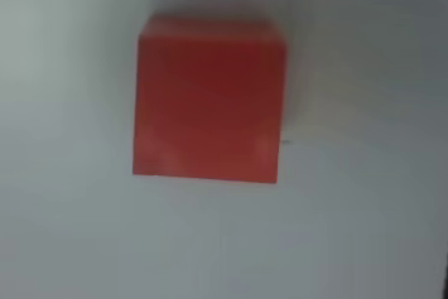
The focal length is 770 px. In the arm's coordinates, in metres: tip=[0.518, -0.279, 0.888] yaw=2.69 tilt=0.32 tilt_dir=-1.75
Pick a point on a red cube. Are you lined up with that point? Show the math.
Red cube: pixel (208, 116)
Spot straight below the gripper: (182, 147)
Error right in the image ≈ 0.007 m
Error up in the image ≈ 0.009 m
Image right, in the arm's axes = (cos(yaw), sin(yaw)) = (cos(2.69), sin(2.69)) = (-0.900, 0.436)
Image up, in the arm's axes = (-sin(yaw), cos(yaw)) = (-0.436, -0.900)
Move = error right · image right + error up · image up = 0.007 · (-0.900, 0.436) + 0.009 · (-0.436, -0.900) = (-0.010, -0.005) m
New position = tip + move = (0.518, -0.279) + (-0.010, -0.005) = (0.508, -0.284) m
Length of the move = √((-0.010)² + (-0.005)²) = 0.011 m
Lined up (within 0.02 m)? 0.011 < 0.02, so yes
